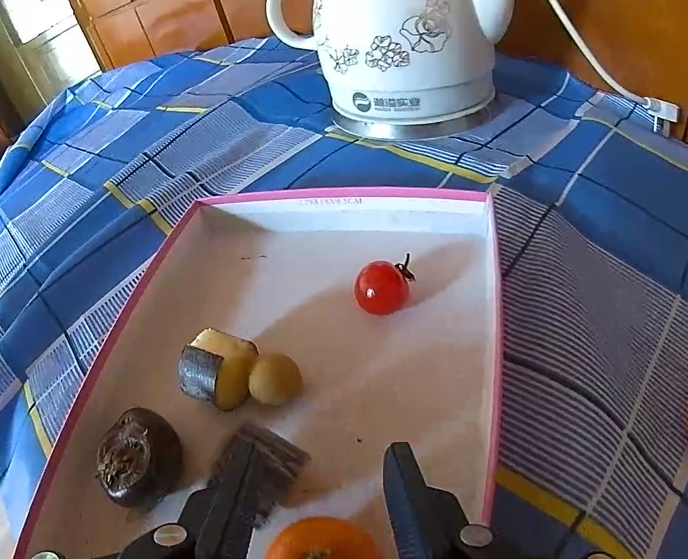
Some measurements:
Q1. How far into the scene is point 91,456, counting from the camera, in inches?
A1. about 6.9in

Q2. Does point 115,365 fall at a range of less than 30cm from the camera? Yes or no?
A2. yes

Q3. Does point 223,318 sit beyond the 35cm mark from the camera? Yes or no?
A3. no

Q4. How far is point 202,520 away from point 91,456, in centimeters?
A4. about 14.7cm

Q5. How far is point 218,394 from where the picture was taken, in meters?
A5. about 0.170m

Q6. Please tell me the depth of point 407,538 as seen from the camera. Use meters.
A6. about 0.075m

